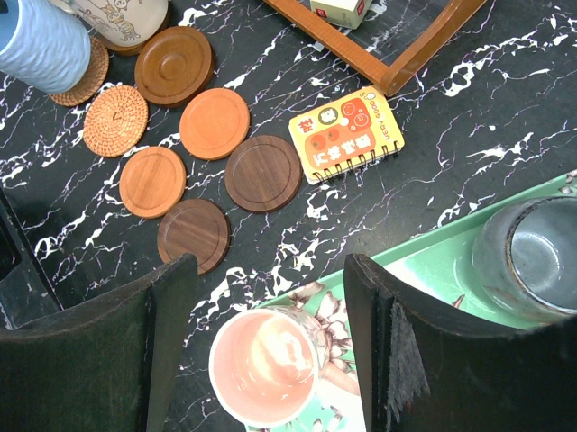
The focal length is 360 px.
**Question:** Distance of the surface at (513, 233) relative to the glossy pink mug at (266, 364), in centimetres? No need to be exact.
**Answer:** 25 centimetres.

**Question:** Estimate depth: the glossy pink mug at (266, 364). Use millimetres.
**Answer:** 353 millimetres.

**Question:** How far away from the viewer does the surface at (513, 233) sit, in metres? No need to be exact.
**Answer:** 0.25 metres.

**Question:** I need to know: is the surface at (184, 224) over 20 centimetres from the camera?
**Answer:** Yes.

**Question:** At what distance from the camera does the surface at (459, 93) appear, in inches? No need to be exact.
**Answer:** 14 inches.

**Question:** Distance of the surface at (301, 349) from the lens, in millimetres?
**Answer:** 349 millimetres.

